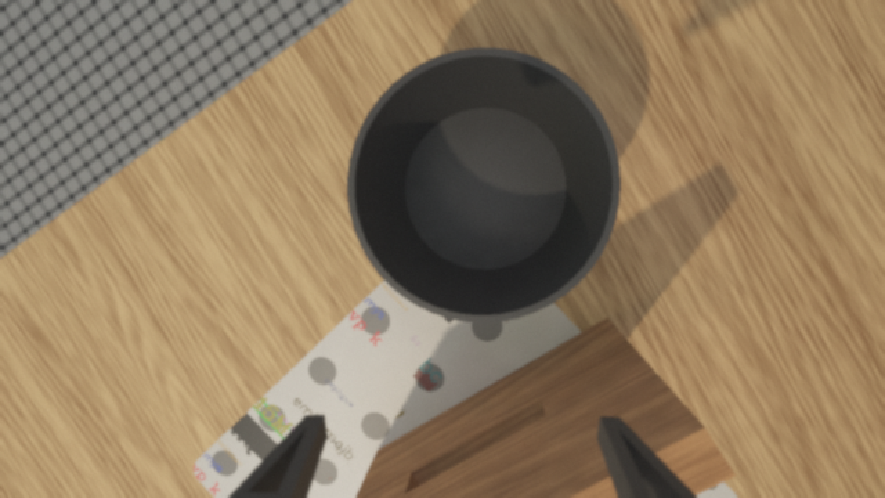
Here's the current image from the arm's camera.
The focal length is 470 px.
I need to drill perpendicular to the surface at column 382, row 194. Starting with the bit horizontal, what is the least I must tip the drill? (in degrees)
6°
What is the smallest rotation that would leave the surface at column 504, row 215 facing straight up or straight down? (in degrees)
0°
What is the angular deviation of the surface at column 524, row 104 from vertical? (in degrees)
9°
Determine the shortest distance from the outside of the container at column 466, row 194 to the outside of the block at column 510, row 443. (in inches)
1.9 in
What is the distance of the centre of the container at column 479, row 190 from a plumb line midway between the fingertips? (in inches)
2.1 in
